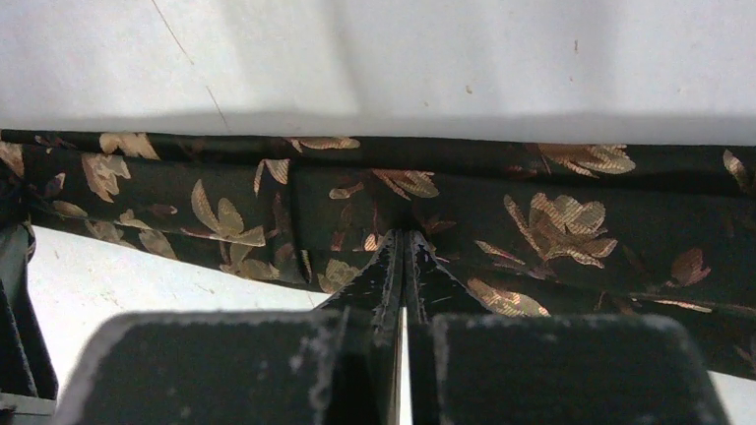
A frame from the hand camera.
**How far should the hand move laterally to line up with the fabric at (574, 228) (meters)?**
right: 0.048

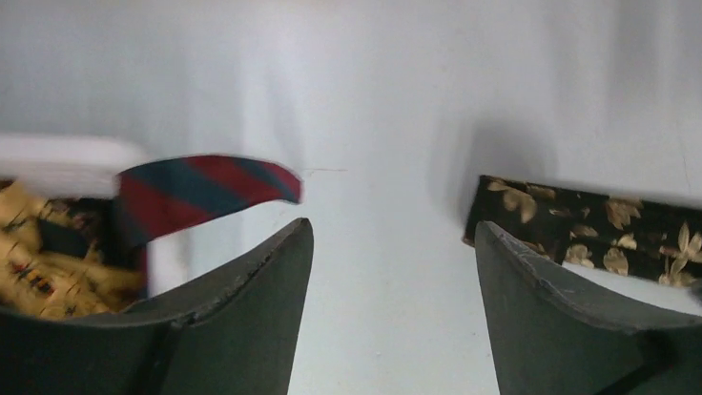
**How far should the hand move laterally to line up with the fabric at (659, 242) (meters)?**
right: 0.198

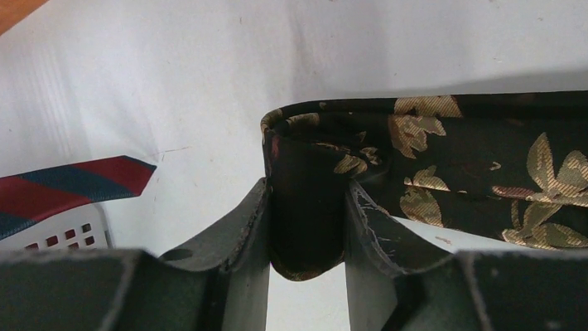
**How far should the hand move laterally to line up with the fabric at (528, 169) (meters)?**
right: 0.083

